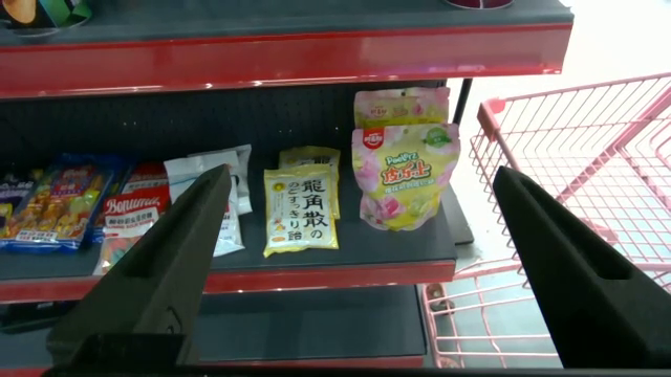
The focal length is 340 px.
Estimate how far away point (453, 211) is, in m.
1.291
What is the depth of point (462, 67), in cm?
28.7
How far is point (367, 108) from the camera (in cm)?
60.2
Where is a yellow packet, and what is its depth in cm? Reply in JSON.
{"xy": [299, 189], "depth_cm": 67.1}
